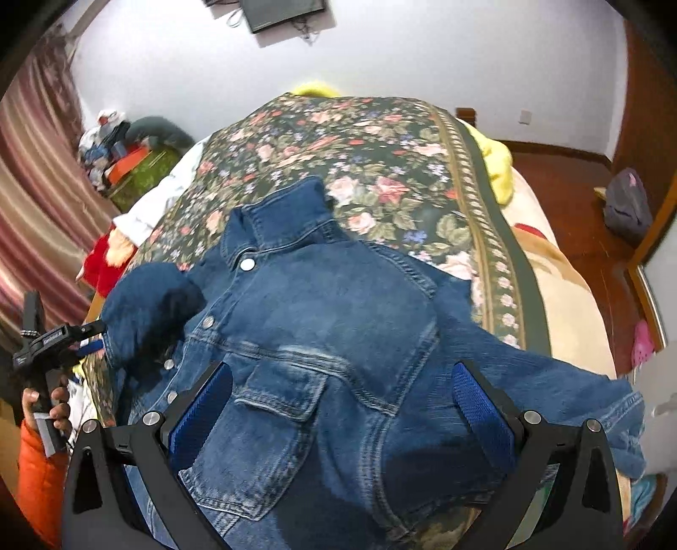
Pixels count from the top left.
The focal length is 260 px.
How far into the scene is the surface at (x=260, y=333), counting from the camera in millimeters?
231
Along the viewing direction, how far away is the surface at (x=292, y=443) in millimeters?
156
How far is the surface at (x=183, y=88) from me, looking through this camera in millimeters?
1029
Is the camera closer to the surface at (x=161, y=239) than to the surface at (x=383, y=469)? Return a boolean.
false
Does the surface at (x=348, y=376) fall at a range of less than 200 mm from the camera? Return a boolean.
true
